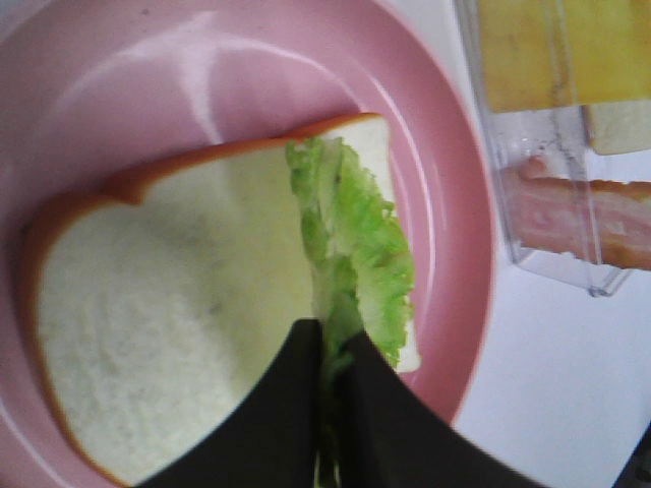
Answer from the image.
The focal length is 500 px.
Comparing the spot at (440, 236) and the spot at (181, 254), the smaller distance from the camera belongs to the spot at (181, 254).
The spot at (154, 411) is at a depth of 0.14 metres.
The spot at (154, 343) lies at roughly 0.14 metres from the camera.
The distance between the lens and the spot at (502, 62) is 0.24 metres.
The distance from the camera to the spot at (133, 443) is 0.14 metres.
